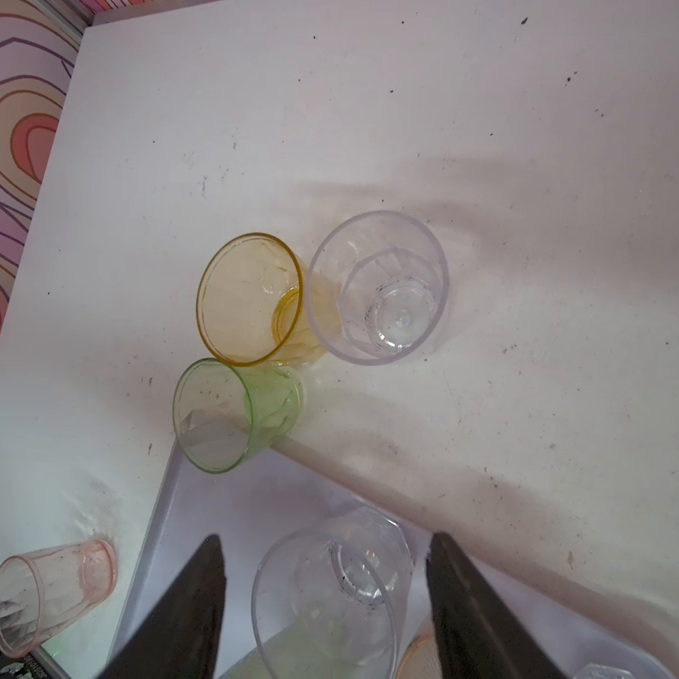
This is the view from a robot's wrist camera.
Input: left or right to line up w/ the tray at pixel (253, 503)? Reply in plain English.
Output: The tray at pixel (253, 503) lies to the gripper's left.
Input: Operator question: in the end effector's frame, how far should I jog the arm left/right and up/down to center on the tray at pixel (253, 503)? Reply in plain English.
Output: In the end effector's frame, pointing the fingers straight at the tray at pixel (253, 503) calls for a shift of 2 inches to the left and 7 inches down.
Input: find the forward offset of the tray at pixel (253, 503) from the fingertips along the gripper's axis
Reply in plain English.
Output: Along the tool axis, the tray at pixel (253, 503) sits beyond the tool tip by 7 inches.
